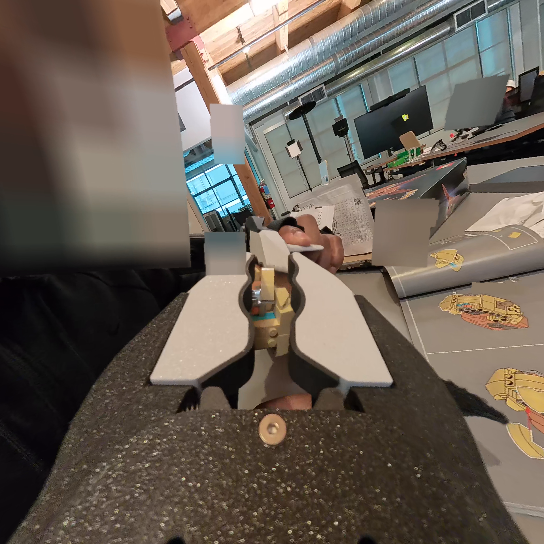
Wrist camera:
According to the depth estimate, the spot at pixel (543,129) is 1.8 m from the camera.
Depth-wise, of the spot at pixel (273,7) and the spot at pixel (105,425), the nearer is the spot at pixel (105,425).
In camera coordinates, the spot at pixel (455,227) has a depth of 0.4 m.
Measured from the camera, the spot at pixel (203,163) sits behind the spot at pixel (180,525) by 4.9 m.
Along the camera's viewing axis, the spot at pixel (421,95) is 4.3 m out.
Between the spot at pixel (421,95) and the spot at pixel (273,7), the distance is 3.0 m.
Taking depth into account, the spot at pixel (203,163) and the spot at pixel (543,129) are 5.0 m apart.
